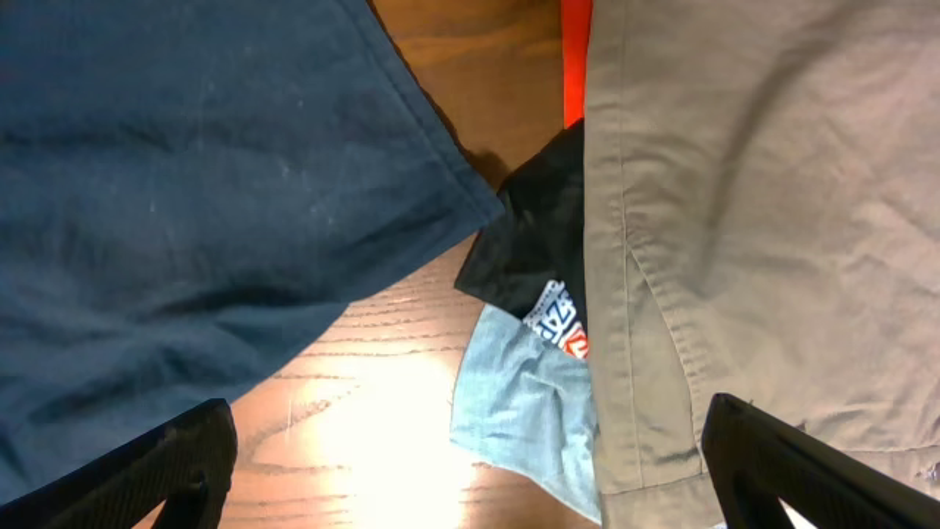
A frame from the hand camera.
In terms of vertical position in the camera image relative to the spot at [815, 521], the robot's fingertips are further up.
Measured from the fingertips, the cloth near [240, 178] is 24.3 centimetres away.
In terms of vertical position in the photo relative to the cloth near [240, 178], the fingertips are further down.
